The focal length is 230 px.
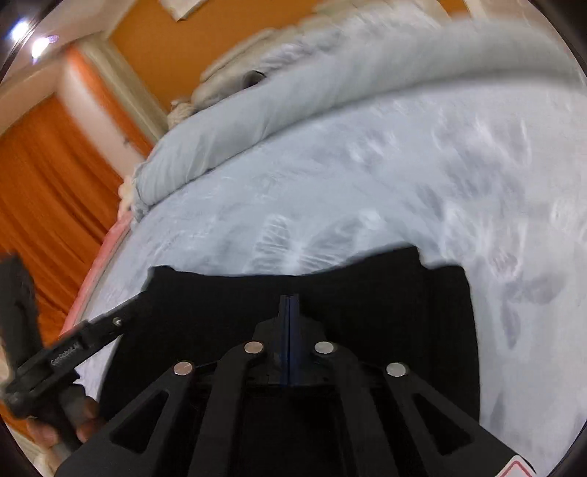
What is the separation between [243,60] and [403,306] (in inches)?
64.62

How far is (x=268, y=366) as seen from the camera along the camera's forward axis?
7.5 cm

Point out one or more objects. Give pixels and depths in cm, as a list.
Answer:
- pants (385,293): 13.4 cm

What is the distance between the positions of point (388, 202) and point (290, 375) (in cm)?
17.5

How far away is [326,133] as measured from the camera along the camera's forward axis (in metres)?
0.388

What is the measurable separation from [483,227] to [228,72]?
1661 millimetres

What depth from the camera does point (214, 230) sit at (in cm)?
34.6

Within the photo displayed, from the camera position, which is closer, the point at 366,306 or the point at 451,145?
the point at 366,306

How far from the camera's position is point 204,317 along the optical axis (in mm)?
178

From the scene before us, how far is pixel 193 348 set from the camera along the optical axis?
16.1 centimetres

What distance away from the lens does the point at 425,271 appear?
0.435 feet

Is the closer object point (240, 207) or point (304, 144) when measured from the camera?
point (240, 207)

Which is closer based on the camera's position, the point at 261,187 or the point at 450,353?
the point at 450,353

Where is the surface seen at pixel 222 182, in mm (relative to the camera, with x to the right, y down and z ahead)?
(-173, -151, 507)

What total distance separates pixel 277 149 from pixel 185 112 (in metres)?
1.660

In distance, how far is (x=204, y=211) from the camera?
0.442 m

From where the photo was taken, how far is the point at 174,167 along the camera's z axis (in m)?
0.716

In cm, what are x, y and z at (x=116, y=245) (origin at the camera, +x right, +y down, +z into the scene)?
(-132.8, -1.0, 130.4)
